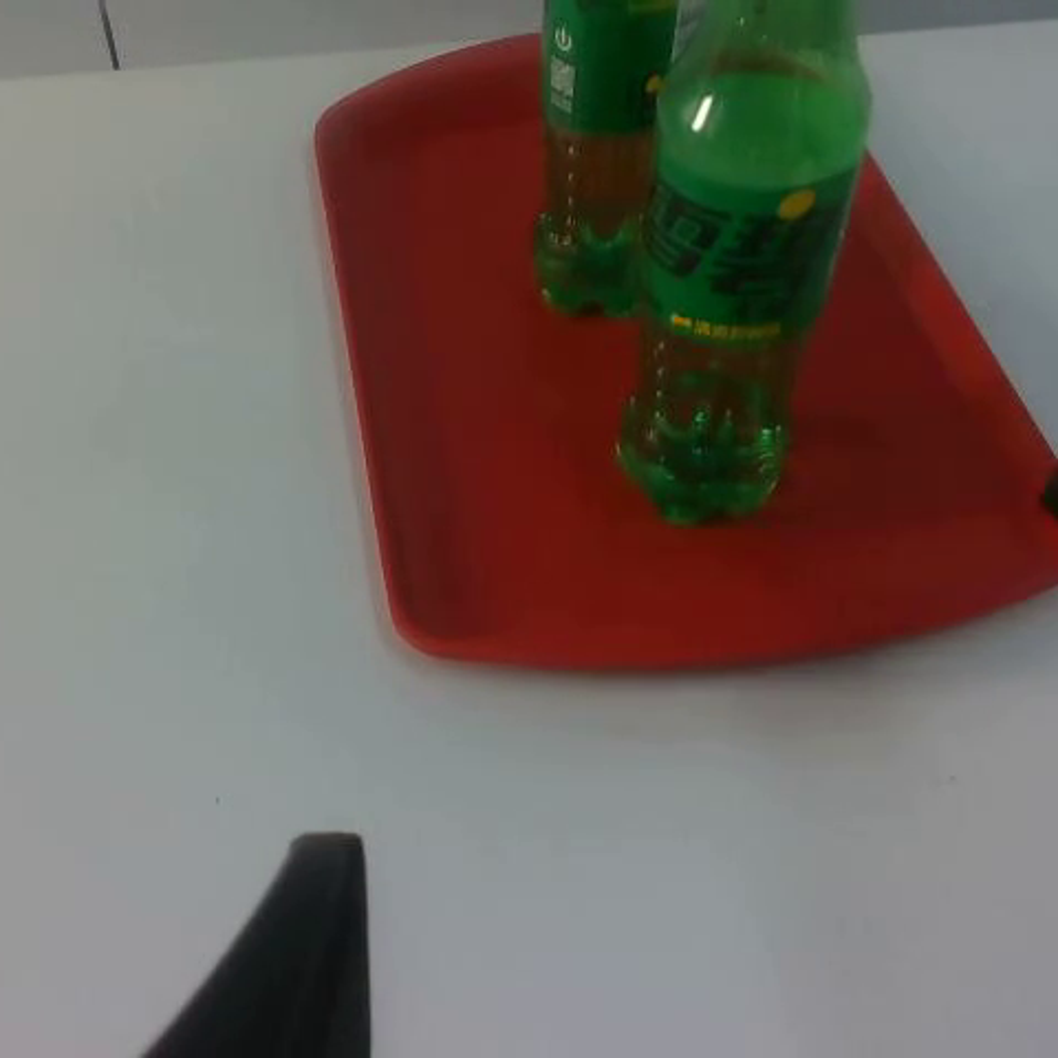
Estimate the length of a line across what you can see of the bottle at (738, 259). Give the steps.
Actual size ≈ 5.9 cm
Endpoints: (642, 248), (832, 270)
Apparent size = sqrt((832 - 642)^2 + (270 - 248)^2) = 191 px
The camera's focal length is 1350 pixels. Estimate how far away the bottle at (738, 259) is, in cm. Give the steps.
Distance from the camera = focal length * actual size / apparent size = 1350 * 5.9 / 191 = 41.7 cm
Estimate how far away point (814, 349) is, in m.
0.568
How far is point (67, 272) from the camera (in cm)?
62.1
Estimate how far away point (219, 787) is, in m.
0.446
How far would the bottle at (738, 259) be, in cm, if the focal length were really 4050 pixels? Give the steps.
Distance from the camera = focal length * actual size / apparent size = 4050 * 5.9 / 191 = 125.1 cm
